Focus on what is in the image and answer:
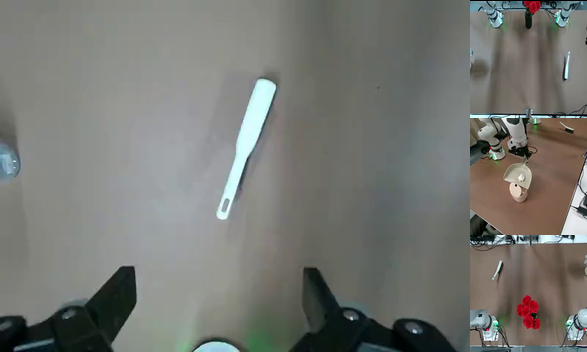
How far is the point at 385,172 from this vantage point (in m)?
0.608

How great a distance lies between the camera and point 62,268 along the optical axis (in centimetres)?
67.0

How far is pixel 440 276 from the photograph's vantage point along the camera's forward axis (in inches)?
26.09

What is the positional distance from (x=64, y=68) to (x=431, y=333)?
2.257 ft

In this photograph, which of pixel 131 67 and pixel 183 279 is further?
pixel 183 279

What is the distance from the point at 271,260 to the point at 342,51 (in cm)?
47.0

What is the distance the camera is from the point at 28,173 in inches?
24.40

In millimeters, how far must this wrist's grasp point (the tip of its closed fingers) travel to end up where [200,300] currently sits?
587

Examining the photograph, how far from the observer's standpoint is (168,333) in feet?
2.319

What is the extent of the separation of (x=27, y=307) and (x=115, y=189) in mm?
386

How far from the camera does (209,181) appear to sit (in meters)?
0.618

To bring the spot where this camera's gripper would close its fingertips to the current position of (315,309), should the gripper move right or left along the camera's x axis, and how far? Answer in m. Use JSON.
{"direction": "right", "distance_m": 0.041}

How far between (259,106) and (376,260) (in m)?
0.445

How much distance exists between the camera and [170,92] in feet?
1.895

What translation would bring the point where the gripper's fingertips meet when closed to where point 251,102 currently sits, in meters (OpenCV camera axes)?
(0.037, -0.198, 0.382)

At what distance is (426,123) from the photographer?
0.584 metres

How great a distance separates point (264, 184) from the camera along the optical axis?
61.8 centimetres

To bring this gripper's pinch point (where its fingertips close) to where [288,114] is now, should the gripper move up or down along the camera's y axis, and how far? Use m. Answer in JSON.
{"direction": "up", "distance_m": 0.185}

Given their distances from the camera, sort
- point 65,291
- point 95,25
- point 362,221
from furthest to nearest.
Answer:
point 65,291 > point 362,221 > point 95,25

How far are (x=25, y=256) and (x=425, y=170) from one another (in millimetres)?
924

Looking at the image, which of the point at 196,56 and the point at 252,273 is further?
the point at 252,273

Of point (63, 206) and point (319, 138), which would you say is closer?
point (319, 138)

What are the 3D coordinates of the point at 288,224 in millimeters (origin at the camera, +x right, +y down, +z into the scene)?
(116, 100, 637)

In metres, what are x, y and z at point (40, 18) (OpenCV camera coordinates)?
(-0.381, -0.314, 0.550)

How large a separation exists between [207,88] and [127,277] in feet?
1.618

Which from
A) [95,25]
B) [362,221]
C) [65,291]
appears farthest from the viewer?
[65,291]

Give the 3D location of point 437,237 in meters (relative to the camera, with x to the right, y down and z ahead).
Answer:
(0.456, 0.130, 0.641)
